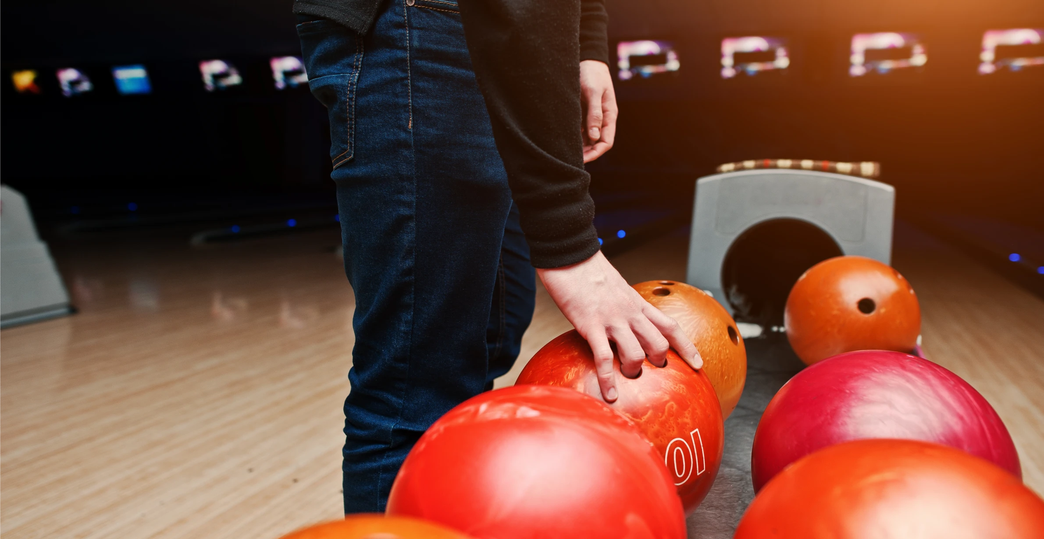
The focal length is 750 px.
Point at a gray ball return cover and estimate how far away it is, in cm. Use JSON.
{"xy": [786, 200], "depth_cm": 162.2}
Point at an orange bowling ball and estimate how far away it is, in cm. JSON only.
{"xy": [648, 407], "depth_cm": 70.3}
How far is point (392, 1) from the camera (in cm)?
68.0
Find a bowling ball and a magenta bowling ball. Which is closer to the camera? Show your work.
Bowling ball: at (538, 471), depth ≈ 50.6 cm
Magenta bowling ball: at (876, 411), depth ≈ 67.3 cm
Compare the depths: 50.6 < 67.3
Closer: bowling ball
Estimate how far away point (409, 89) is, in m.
0.692
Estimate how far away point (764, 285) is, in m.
1.851
